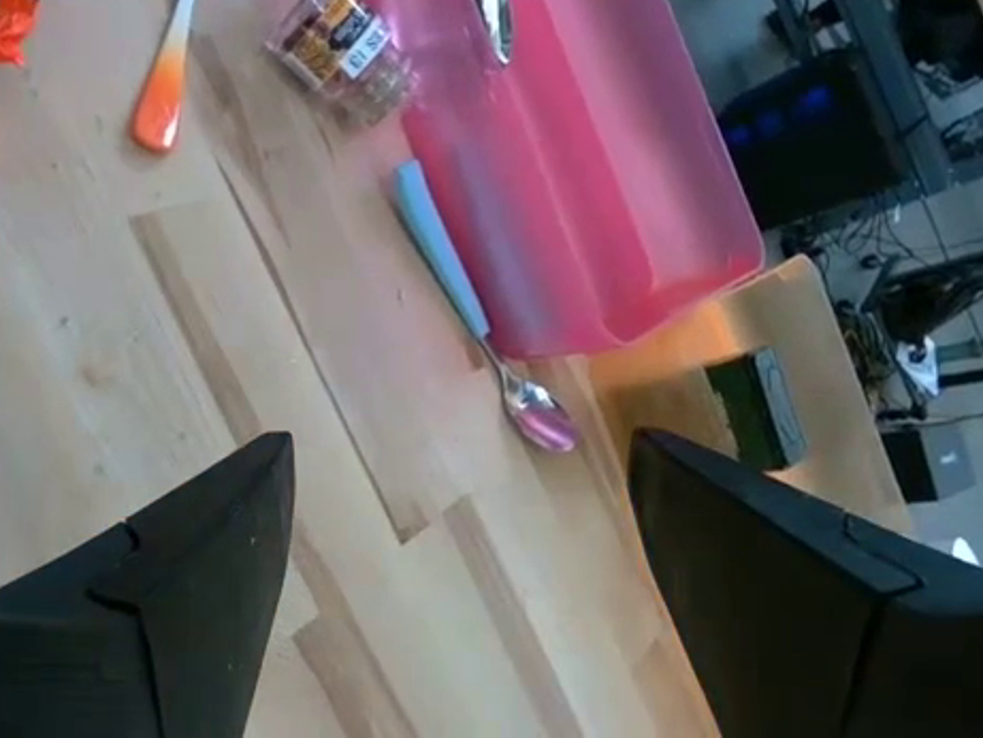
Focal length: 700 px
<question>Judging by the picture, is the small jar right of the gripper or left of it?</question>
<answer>left</answer>
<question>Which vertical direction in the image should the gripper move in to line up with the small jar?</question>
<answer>up</answer>
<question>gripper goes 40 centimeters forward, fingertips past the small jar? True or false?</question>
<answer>true</answer>
